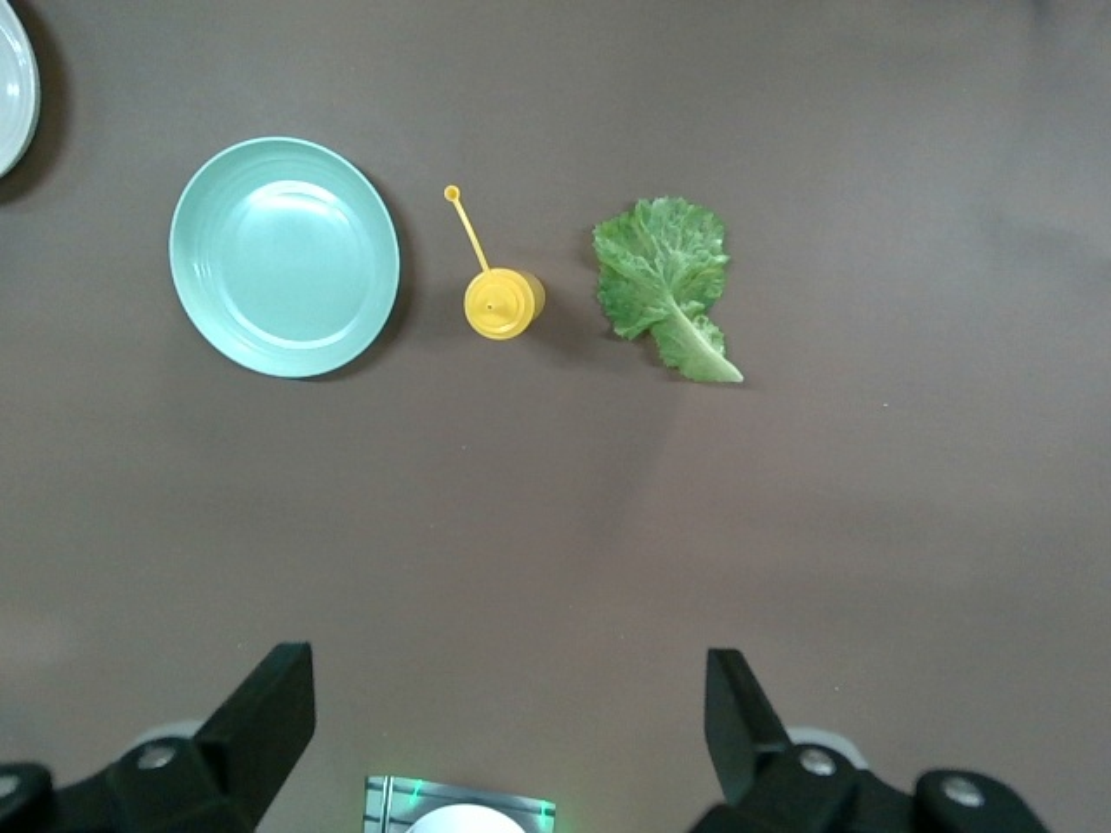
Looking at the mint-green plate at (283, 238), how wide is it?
Probably around 196 millimetres.
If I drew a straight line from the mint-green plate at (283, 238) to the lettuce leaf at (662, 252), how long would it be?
Looks like 326 millimetres.
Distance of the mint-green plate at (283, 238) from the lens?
About 579 millimetres from the camera.
